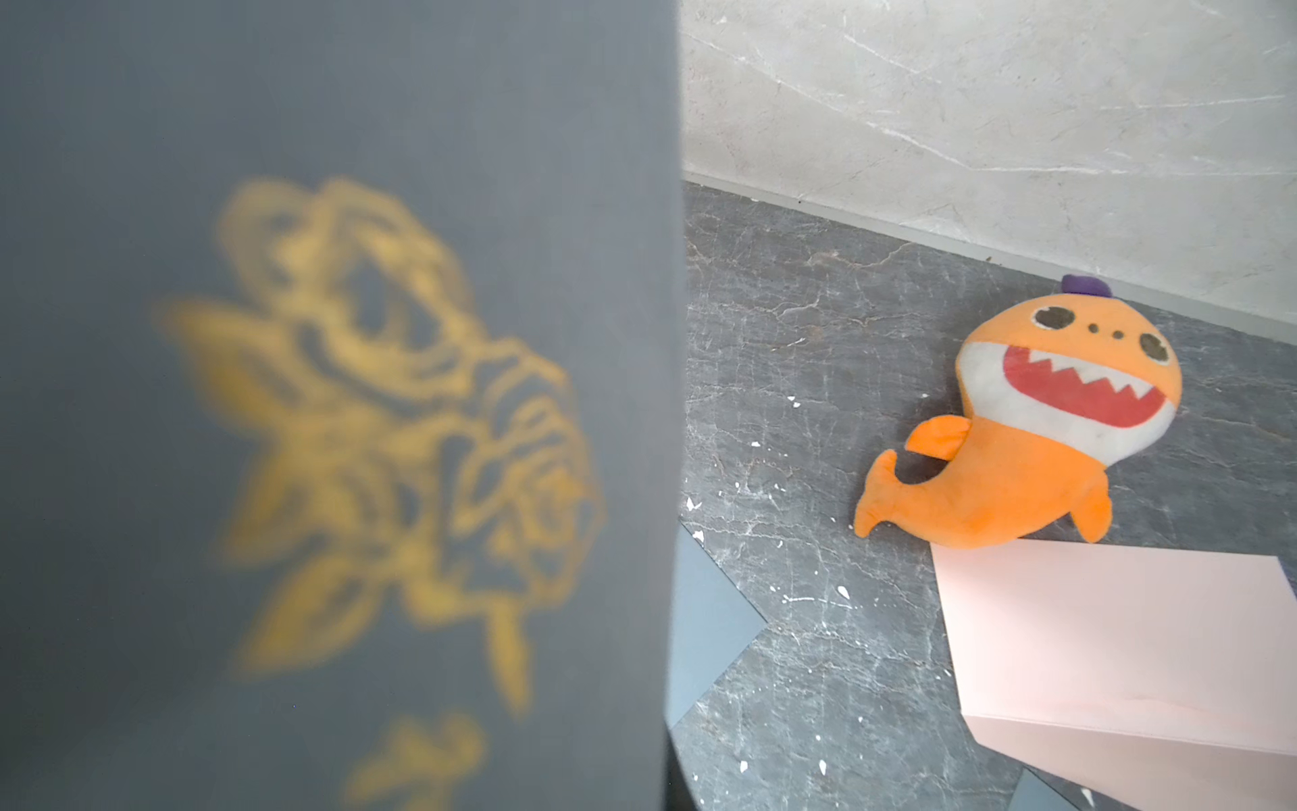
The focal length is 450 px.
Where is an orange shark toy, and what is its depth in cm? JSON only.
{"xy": [1069, 370], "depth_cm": 29.5}
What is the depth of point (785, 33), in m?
0.404
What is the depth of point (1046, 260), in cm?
44.0
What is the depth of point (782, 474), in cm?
37.7
